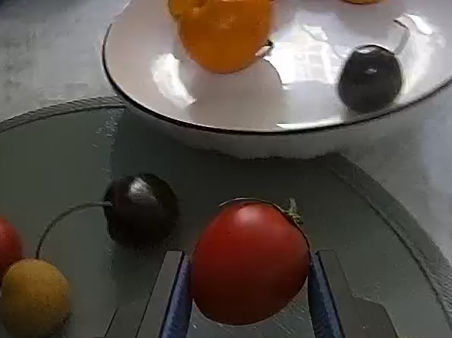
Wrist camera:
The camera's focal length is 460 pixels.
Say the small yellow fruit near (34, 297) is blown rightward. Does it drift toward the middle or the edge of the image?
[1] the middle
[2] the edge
[1] the middle

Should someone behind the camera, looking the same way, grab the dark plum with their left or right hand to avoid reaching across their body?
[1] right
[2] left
[2] left

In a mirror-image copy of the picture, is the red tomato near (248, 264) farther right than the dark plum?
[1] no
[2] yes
[1] no

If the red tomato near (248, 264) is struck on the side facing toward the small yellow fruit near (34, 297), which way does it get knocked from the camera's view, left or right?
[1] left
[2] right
[2] right

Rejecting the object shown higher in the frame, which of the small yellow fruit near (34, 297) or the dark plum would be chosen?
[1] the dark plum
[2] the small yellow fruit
[2] the small yellow fruit

